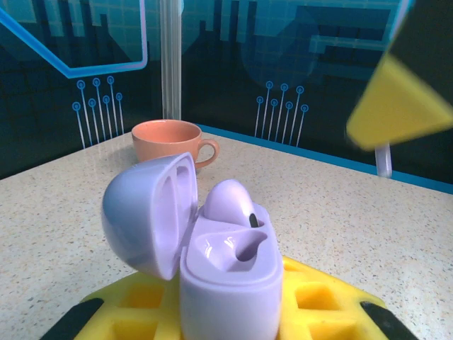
width of the lilac earbud located at column 228, row 205: 1.2 centimeters.
true distance the lilac charging case located at column 228, row 262 to the hinged lid located at column 150, row 202: 2.3 centimeters.
farther of the lilac earbud located at column 228, row 205 and the hinged lid located at column 150, row 202: The lilac earbud.
